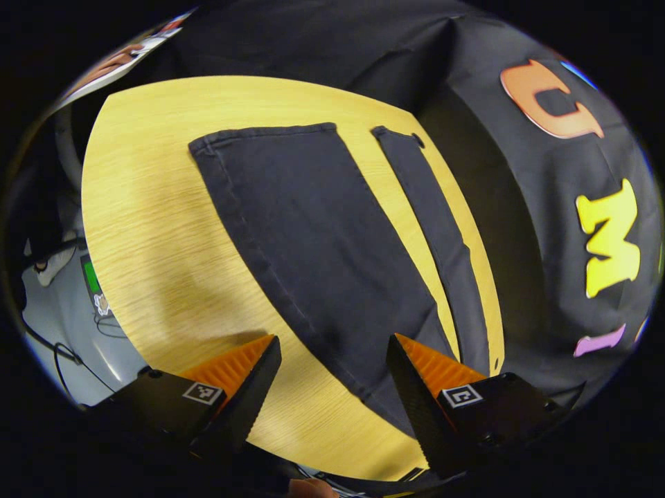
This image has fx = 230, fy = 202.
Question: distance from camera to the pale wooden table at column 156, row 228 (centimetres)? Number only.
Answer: 12.4

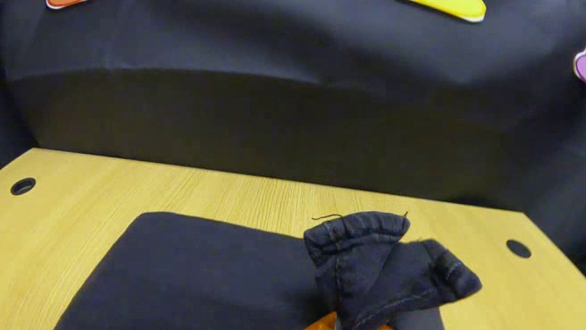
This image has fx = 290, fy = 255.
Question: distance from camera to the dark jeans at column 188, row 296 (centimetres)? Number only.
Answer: 19.9

